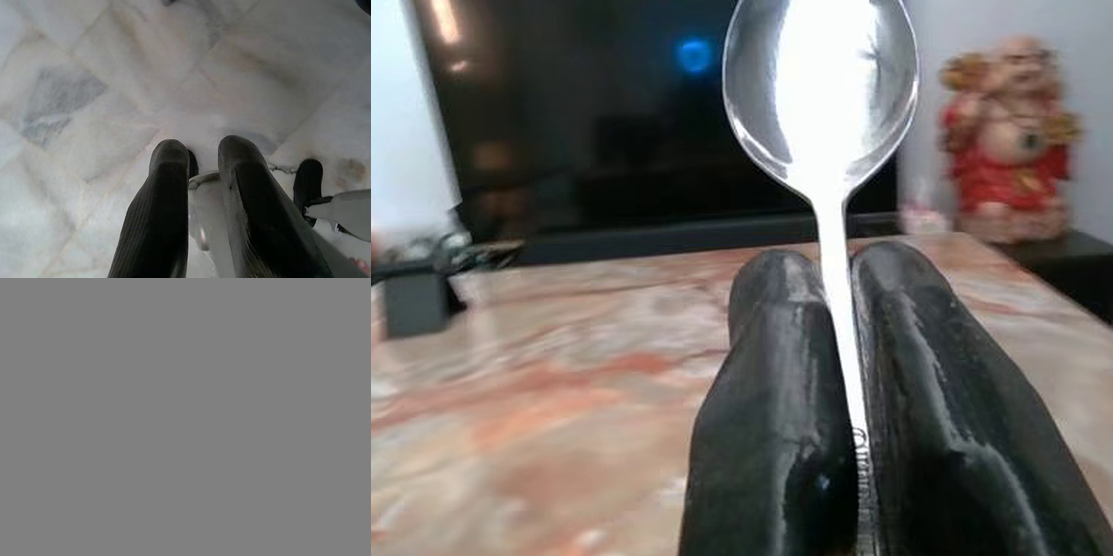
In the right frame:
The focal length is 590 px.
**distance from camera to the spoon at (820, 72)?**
I'd say 120mm.

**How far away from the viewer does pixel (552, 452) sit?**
Depth: 408mm.

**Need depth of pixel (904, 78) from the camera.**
It's about 118mm away.

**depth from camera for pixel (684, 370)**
Depth: 503mm.

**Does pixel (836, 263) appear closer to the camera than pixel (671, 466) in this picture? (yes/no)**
yes

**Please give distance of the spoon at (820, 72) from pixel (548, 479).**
Close to 339mm.

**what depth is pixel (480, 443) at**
Looks like 429mm.

